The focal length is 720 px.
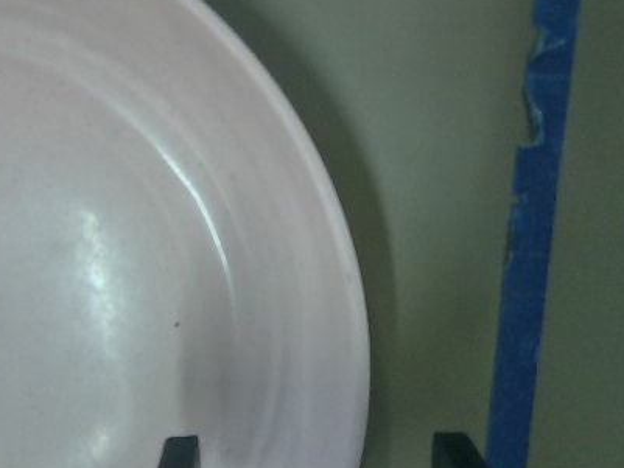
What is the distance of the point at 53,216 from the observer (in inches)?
6.68

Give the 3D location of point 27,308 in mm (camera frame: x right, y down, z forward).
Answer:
(-70, 18, 173)

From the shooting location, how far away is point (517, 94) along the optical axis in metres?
0.165

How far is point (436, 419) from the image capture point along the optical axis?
0.580ft

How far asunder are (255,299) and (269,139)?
4.0cm

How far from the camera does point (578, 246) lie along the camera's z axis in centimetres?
17.0

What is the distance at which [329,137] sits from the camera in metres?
0.167

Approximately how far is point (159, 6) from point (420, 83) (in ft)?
0.198

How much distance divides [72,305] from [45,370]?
0.018 m

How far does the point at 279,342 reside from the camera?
0.562 ft

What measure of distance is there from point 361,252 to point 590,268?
52 mm

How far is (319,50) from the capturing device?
0.164 m

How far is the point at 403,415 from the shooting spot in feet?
0.580

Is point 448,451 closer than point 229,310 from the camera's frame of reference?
Yes

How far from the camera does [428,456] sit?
0.584ft

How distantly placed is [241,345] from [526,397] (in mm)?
68

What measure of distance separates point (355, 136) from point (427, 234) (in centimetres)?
2.8

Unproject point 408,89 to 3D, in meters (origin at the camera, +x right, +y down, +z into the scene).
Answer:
(0.022, -0.033, 0.165)

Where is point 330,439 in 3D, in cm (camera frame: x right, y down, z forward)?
(0.4, 4.6, 16.5)

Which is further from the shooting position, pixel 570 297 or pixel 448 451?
pixel 570 297
